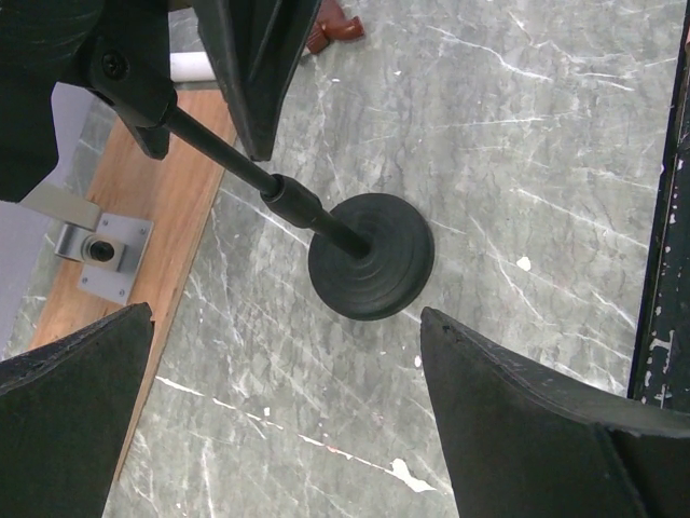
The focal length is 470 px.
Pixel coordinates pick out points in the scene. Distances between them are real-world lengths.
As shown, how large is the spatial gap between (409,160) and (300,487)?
0.949 feet

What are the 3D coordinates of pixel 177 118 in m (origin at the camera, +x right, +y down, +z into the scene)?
(-0.073, -0.062, 0.198)

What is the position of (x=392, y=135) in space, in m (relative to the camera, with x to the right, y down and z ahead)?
(0.043, -0.112, 0.428)

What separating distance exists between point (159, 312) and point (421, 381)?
283 millimetres

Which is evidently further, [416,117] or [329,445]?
[416,117]

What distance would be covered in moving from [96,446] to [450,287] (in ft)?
0.98

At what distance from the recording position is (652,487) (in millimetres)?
57

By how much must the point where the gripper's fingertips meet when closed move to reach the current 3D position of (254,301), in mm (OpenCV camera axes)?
(-67, 23, 295)

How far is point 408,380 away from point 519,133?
212 mm

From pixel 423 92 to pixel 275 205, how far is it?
0.22 metres

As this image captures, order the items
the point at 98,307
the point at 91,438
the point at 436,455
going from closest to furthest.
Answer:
the point at 91,438 → the point at 436,455 → the point at 98,307

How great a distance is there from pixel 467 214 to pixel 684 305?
0.490 ft

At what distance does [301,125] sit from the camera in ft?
1.57

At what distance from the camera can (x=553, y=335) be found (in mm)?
330

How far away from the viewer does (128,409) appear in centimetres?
12.7

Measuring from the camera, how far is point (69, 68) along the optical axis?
155mm

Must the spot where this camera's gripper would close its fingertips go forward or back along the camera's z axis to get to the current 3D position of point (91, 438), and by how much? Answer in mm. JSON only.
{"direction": "back", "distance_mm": 45}

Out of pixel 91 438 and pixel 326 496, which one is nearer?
pixel 91 438

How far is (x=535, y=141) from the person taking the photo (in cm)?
37.2

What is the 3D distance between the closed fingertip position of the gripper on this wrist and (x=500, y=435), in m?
0.08

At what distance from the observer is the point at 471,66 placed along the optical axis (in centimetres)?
41.4

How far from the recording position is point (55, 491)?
8.7 cm

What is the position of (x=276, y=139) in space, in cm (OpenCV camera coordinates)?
(-7.3, -12.6, 48.8)

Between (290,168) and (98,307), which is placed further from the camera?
(98,307)

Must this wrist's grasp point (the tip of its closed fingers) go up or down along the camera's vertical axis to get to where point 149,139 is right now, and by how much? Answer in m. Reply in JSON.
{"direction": "up", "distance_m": 0.081}

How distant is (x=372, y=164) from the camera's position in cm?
42.9

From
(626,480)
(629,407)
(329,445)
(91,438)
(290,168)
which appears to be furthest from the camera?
(290,168)
